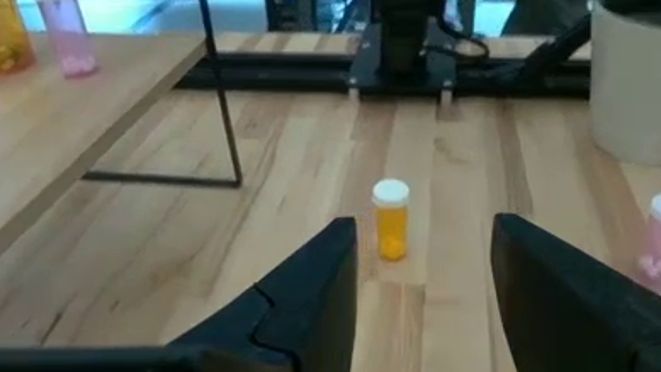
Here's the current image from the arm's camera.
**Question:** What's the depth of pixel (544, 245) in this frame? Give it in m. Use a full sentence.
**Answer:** The camera sees pixel (544, 245) at a depth of 0.09 m.

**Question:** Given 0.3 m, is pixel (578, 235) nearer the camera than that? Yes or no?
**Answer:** No

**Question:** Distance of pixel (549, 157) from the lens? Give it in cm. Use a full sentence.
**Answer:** The depth of pixel (549, 157) is 52 cm.

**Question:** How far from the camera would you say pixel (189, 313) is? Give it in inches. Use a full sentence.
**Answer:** Along the camera's viewing axis, pixel (189, 313) is 16 in out.

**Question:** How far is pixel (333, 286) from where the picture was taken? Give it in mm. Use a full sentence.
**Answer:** Pixel (333, 286) sits 78 mm from the camera.

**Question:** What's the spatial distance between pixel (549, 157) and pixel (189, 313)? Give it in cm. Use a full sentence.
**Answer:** As the crow flies, pixel (549, 157) to pixel (189, 313) is 35 cm.

